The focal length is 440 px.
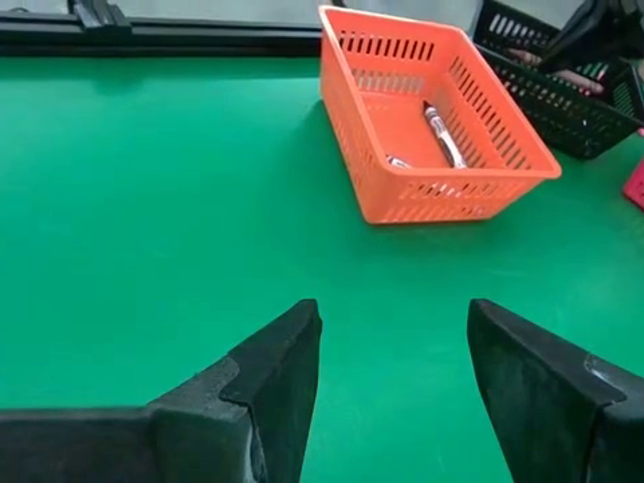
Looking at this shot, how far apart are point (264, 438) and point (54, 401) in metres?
0.141

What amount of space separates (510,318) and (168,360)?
0.477 feet

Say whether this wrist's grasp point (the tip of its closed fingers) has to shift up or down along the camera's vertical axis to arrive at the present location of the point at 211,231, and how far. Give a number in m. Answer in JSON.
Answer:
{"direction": "up", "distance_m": 0.025}

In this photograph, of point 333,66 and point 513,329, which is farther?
point 333,66

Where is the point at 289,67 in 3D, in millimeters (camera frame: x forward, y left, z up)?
(336, 25, 133)

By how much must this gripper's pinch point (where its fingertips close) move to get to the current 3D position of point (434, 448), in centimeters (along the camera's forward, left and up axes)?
(7.9, -3.1, -7.2)

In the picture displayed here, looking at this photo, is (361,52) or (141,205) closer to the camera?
(141,205)

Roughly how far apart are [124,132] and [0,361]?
13.7 centimetres

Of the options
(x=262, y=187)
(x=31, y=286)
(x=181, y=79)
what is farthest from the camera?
(x=181, y=79)

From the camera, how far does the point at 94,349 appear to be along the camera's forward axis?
0.596 feet

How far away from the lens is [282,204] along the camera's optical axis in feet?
0.825

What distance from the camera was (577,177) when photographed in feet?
1.112

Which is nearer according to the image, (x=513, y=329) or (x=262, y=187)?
(x=513, y=329)

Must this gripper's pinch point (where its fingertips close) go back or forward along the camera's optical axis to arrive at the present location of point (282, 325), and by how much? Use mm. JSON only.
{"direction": "back", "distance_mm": 18}

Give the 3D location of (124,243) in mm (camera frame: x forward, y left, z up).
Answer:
(213, 94, -1)

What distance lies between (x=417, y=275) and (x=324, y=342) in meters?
0.071

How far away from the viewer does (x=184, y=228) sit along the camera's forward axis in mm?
226

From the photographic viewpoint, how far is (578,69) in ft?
1.234

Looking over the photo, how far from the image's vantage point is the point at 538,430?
0.070 meters

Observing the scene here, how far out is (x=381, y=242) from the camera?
0.826ft

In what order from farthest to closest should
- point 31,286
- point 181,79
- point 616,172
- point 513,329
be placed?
1. point 616,172
2. point 181,79
3. point 31,286
4. point 513,329

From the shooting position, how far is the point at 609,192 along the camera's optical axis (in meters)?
0.336

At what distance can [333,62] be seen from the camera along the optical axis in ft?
0.856

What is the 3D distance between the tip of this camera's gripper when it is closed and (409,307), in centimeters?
12.5

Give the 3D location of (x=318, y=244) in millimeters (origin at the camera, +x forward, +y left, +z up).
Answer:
(240, 1, -2)

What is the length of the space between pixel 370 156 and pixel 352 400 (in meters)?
0.119
